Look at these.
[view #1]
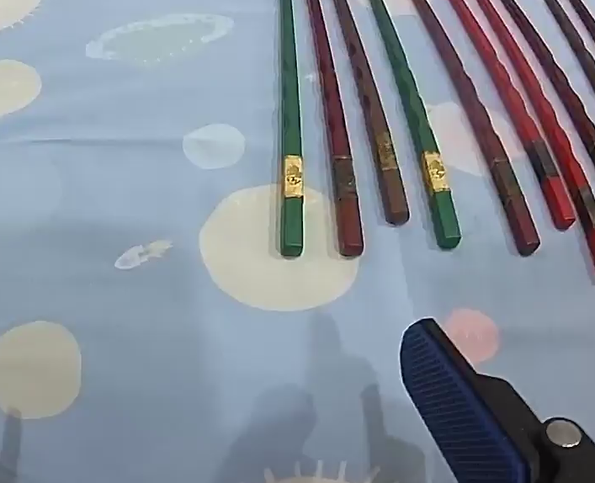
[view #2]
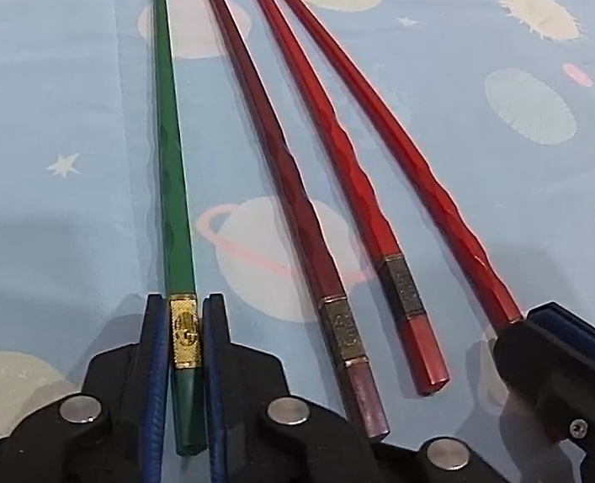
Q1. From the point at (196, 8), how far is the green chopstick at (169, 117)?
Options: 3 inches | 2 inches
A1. 3 inches

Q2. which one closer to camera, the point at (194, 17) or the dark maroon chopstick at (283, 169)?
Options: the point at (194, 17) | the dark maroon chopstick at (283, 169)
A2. the dark maroon chopstick at (283, 169)

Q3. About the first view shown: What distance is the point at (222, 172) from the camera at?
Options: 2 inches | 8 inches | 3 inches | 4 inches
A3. 8 inches

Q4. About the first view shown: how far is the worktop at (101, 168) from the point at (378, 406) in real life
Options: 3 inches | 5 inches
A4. 5 inches

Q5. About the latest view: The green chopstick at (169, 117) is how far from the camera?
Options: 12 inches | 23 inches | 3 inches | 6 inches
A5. 6 inches

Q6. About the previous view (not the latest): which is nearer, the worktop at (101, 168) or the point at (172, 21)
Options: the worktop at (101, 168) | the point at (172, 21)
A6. the worktop at (101, 168)

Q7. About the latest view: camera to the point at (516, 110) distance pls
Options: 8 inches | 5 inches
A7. 8 inches

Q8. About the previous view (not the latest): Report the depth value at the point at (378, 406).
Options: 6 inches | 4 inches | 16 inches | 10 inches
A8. 6 inches

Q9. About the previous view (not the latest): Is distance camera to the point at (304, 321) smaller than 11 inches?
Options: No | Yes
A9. Yes

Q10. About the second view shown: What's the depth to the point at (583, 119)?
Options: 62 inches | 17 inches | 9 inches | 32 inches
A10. 9 inches

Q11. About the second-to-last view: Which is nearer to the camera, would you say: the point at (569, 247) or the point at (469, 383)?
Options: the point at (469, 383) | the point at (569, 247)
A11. the point at (469, 383)

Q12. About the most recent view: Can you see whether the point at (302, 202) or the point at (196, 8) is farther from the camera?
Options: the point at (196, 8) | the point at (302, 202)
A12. the point at (196, 8)

